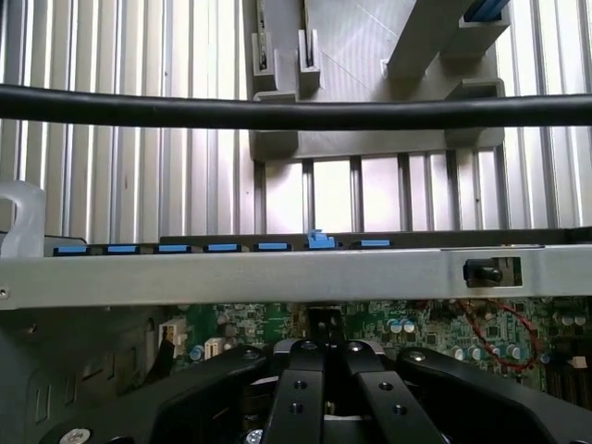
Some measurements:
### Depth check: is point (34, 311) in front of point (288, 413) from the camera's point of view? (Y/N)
N

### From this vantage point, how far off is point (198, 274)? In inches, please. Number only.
4.8

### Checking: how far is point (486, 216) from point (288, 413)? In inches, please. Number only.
10.7

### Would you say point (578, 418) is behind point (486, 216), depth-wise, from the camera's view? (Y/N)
N

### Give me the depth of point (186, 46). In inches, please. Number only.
12.1

